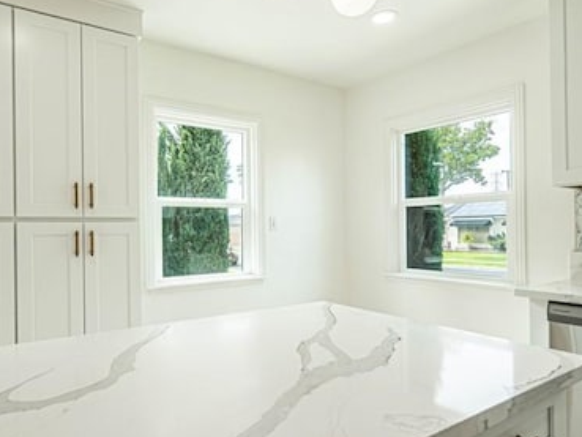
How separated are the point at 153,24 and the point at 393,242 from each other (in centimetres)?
244

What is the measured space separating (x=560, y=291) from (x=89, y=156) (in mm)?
2536

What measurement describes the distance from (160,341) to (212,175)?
2287 mm

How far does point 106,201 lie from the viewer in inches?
100

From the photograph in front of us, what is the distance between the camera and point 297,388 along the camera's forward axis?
92 centimetres

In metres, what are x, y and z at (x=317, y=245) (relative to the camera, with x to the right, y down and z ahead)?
(0.22, 0.24, 4.01)

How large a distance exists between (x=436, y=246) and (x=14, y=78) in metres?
3.03

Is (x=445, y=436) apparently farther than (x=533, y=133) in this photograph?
No

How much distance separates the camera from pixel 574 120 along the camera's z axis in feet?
7.99

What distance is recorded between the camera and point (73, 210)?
242 cm

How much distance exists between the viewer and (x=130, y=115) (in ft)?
8.67

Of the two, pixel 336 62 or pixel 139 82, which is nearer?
pixel 139 82

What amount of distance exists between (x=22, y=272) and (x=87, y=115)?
0.92m

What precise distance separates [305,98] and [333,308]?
103 inches

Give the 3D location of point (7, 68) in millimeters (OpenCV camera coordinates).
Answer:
(-1443, -757, 2218)

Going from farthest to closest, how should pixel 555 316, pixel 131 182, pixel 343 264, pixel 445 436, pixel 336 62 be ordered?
pixel 343 264 > pixel 336 62 > pixel 131 182 > pixel 555 316 > pixel 445 436

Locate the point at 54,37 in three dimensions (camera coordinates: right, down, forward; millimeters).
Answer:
(-1274, -969, 2368)

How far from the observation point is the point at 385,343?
127 cm

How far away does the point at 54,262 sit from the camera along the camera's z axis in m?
2.34

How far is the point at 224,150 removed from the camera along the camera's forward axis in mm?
3554

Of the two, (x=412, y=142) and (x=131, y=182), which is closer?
(x=131, y=182)

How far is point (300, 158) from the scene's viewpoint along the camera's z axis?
12.8 feet

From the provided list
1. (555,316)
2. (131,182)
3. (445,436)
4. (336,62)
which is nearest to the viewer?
(445,436)
